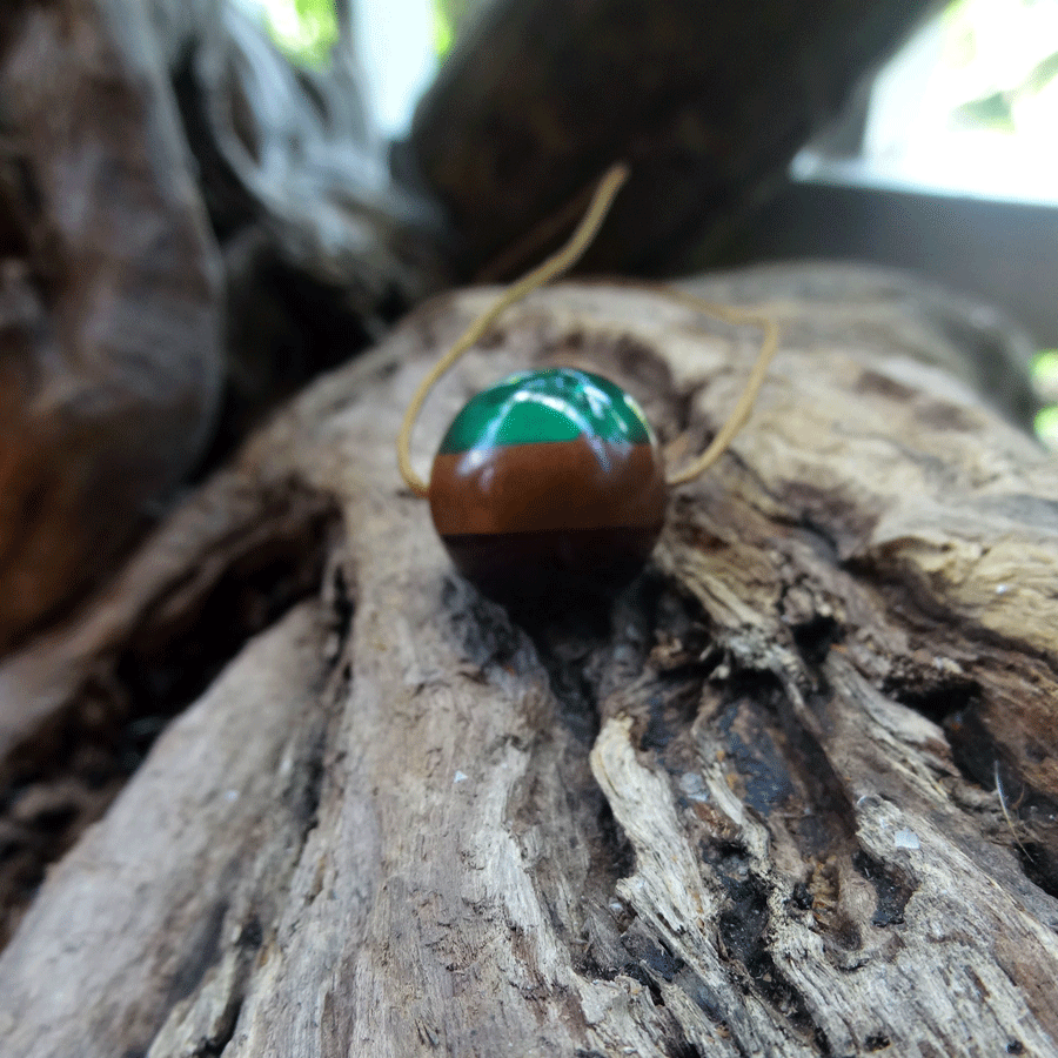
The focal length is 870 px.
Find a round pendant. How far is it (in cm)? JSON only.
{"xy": [549, 486], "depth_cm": 7.6}
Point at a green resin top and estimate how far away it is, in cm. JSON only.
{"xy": [548, 413], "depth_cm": 7.9}
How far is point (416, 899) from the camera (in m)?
0.066
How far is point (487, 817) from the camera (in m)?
0.071
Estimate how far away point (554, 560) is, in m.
0.079
